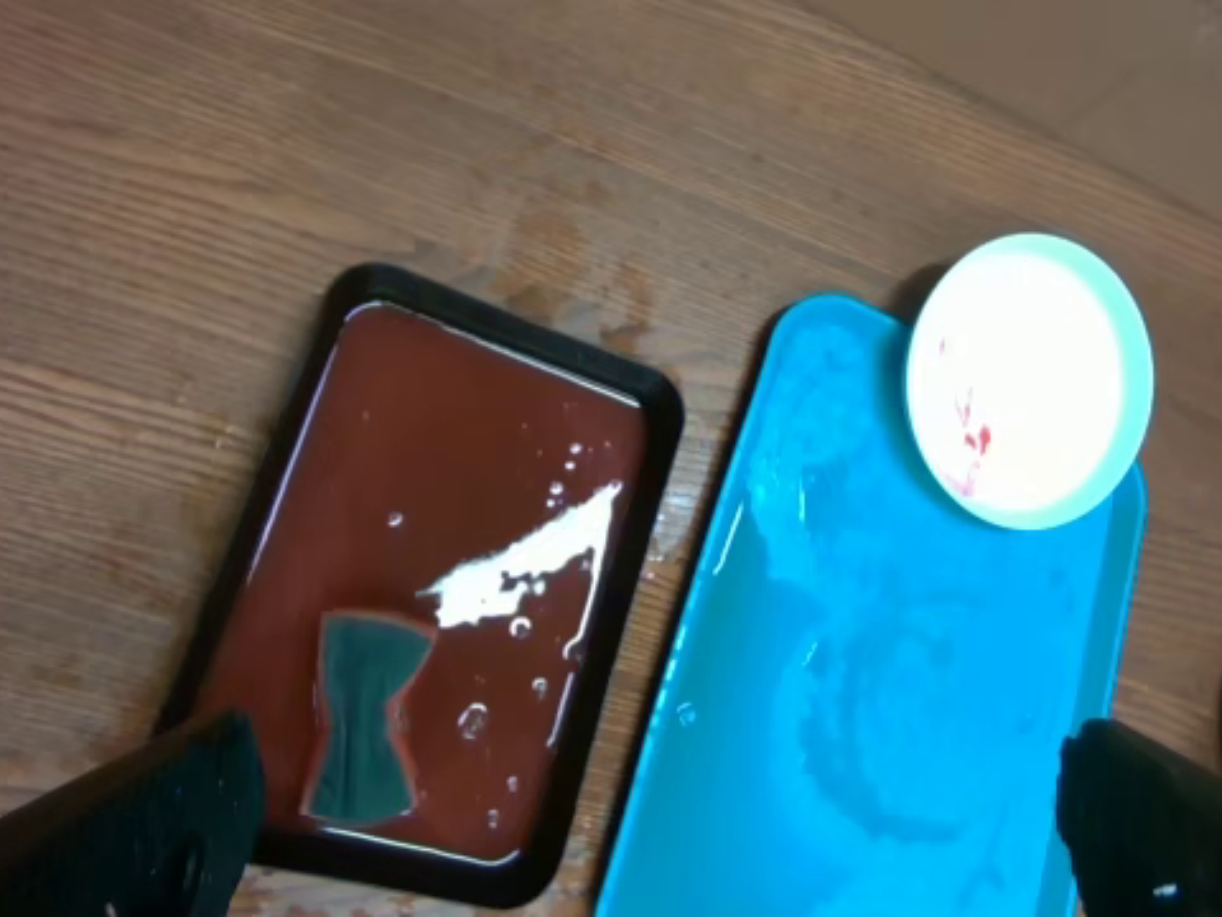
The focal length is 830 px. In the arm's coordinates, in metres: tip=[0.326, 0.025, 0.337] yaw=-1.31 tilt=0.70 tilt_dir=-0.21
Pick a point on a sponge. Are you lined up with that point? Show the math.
Sponge: at (372, 640)
Going straight down, the gripper lands at: (416, 626)
Gap right in the image ~ -0.020 m
Gap up in the image ~ -0.007 m
Image right, in the arm's axes = (cos(yaw), sin(yaw)) = (cos(-1.31), sin(-1.31)) = (0.258, -0.966)
Image up, in the arm's axes = (-sin(yaw), cos(yaw)) = (0.966, 0.258)
Move = gap right * image right + gap up * image up = -0.020 * (0.258, -0.966) + (-0.007) * (0.966, 0.258) = (-0.012, 0.018) m
Goal = tip + move = (0.326, 0.025) + (-0.012, 0.018) = (0.314, 0.043) m
Distance to move = sqrt((-0.012)**2 + 0.018**2) = 0.022 m
Lined up (within 0.02 m)? 0.022 >= 0.02, so no
